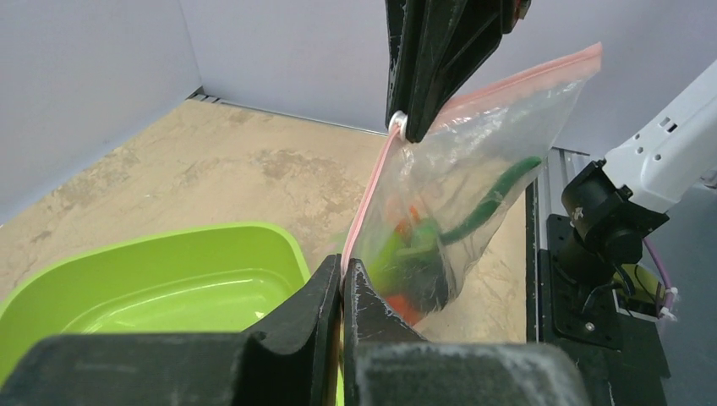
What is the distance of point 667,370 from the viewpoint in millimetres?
376

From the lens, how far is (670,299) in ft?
1.429

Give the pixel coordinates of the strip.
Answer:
(369, 191)

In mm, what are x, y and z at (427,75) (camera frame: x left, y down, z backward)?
(-33, -66, -186)

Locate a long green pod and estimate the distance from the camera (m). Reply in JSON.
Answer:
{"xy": [499, 188], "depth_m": 0.251}

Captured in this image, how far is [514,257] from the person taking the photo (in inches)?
19.38

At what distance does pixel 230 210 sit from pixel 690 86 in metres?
0.546

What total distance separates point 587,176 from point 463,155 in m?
0.253

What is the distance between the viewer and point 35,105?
528mm

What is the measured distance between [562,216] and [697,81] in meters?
0.255

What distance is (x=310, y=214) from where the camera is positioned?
0.540m

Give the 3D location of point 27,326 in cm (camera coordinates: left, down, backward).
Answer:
(31.5, 11.4, -33.9)

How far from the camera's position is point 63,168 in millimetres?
584

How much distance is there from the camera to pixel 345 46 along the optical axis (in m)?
0.681

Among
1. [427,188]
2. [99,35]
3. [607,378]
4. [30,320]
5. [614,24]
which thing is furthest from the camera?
[99,35]

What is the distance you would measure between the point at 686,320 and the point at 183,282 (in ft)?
1.939

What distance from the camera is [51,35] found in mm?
528

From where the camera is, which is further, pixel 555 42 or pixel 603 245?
pixel 555 42
